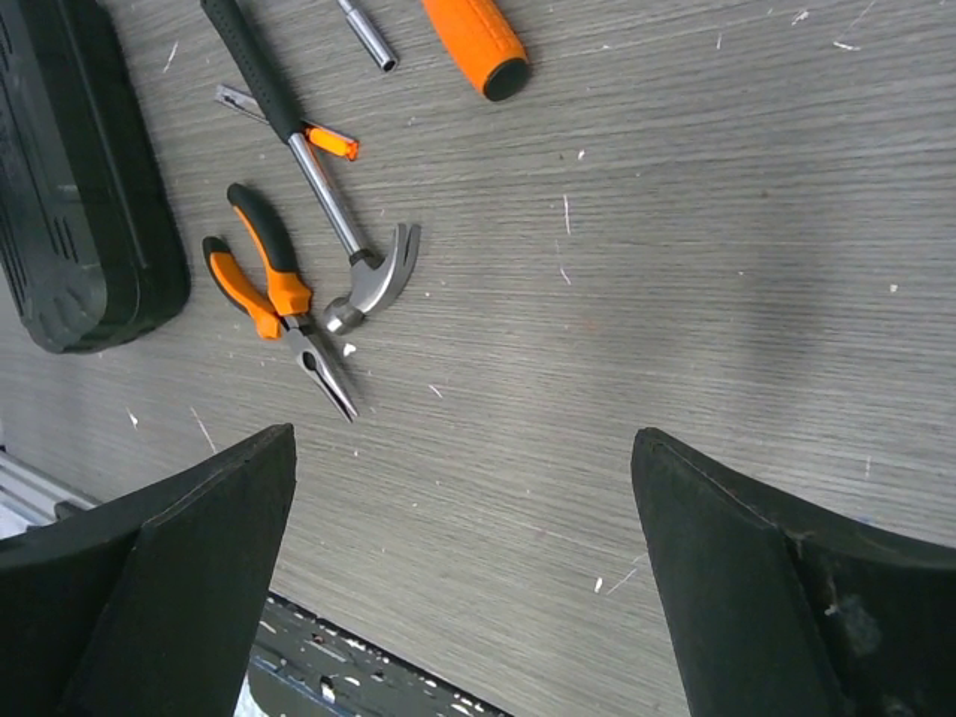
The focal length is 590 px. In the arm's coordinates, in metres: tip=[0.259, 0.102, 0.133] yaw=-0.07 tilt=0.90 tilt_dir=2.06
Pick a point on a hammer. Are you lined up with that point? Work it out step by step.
Hammer: at (380, 280)
Going straight down, the gripper lands at: (625, 371)
Gap right in the image ~ -0.128 m
Gap up in the image ~ 0.039 m
Image right, in the arm's axes = (cos(yaw), sin(yaw)) = (cos(-0.07), sin(-0.07)) = (0.998, -0.070)
Image up, in the arm's axes = (-sin(yaw), cos(yaw)) = (0.070, 0.998)
Move = gap right * image right + gap up * image up = -0.128 * (0.998, -0.070) + 0.039 * (0.070, 0.998) = (-0.125, 0.048) m
New position = tip + move = (0.259, 0.102) + (-0.125, 0.048) = (0.134, 0.150) m
Length of the move = sqrt((-0.125)**2 + 0.048**2) = 0.134 m
Lined up (within 0.02 m)? 0.134 >= 0.02, so no
